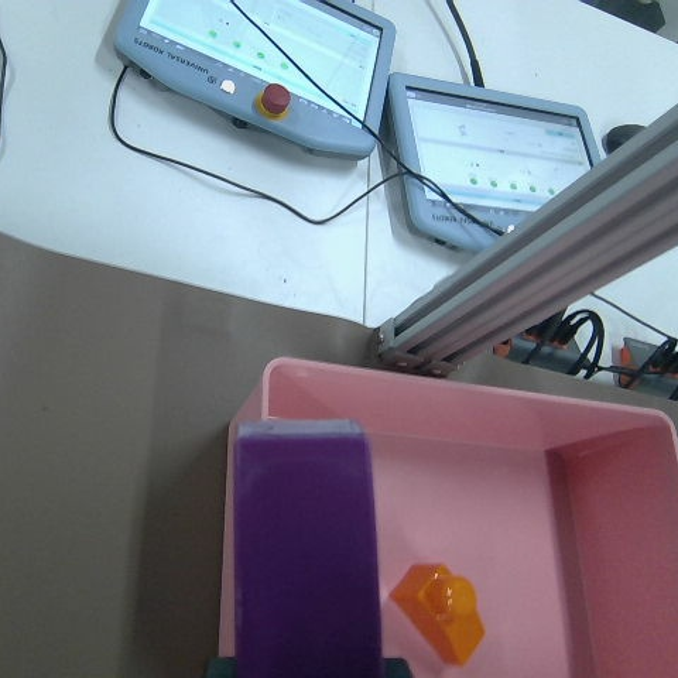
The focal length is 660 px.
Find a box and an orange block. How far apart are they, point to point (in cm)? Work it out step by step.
Box: pixel (550, 500), depth ≈ 53.8 cm
Orange block: pixel (434, 596), depth ≈ 43.3 cm
Offset across the image ≈ 12.9 cm
Depth offset = 53.8 - 43.3 = 10.5 cm
Distance = √(offset across the image² + depth offset²) = √(12.9² + 10.5²) = 16.6 cm
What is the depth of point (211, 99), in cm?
67.4
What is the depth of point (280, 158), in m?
0.72
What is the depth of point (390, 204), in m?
0.74
